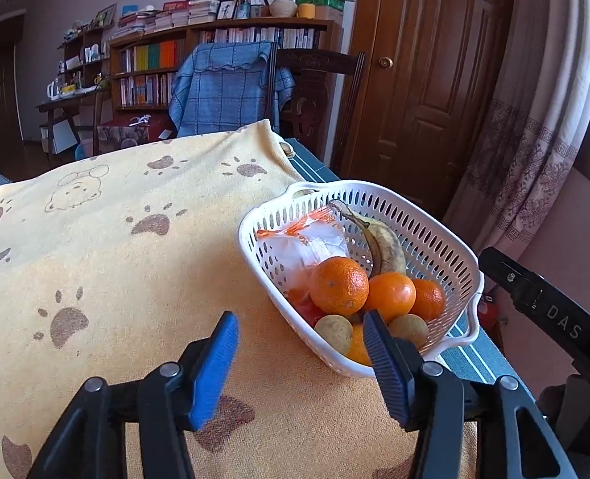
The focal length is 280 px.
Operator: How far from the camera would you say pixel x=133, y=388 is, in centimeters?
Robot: 6.6
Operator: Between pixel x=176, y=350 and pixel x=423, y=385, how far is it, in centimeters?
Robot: 17.7
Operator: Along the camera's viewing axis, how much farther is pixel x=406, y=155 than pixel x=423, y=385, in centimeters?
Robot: 134.4
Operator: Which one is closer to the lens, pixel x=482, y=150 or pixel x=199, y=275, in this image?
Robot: pixel x=199, y=275
